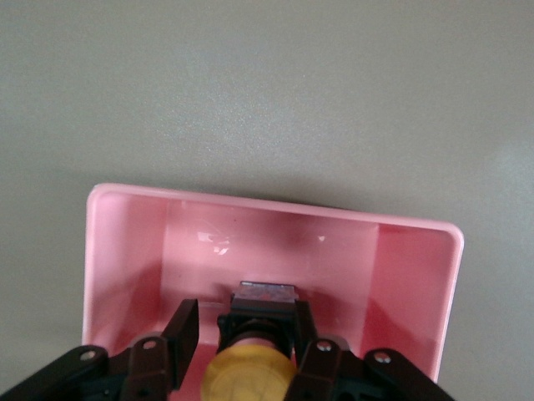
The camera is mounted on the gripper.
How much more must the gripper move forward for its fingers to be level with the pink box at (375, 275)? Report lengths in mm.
28 mm.
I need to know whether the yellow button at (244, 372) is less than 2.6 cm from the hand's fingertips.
No.
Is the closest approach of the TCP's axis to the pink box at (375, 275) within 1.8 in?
No.
